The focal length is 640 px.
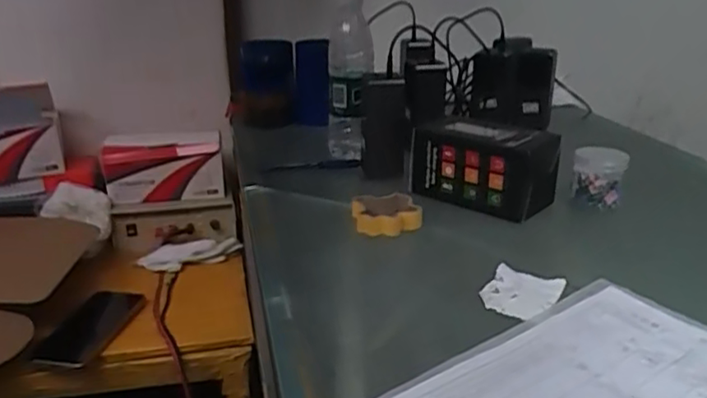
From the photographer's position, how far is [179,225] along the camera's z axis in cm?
106.8

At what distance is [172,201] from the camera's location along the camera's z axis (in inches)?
41.94

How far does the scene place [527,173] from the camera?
671 mm

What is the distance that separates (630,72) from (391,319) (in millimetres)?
833

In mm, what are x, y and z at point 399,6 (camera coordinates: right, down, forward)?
(75, -311, 1039)

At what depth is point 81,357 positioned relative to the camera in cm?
76.7

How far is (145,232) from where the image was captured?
1.06 metres

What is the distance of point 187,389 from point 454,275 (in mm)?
372

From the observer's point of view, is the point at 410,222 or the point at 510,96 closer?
the point at 410,222

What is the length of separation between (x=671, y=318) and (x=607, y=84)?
0.87 meters

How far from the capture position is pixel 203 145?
40.05 inches

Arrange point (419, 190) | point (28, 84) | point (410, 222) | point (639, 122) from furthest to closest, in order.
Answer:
point (639, 122)
point (28, 84)
point (419, 190)
point (410, 222)

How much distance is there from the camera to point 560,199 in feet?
2.46

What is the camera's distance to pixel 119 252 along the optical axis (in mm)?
1011

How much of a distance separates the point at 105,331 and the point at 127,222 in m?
0.27

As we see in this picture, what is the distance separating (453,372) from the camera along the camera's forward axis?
0.45m

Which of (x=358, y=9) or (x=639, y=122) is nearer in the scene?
(x=358, y=9)

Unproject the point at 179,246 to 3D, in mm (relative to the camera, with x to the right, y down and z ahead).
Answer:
(-270, 73, 994)

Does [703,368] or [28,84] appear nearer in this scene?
[703,368]

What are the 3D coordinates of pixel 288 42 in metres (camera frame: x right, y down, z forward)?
(-0.111, -0.265, 1.084)

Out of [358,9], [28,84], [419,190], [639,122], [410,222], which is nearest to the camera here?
[410,222]

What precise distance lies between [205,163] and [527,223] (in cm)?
55.4

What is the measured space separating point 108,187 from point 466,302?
603mm
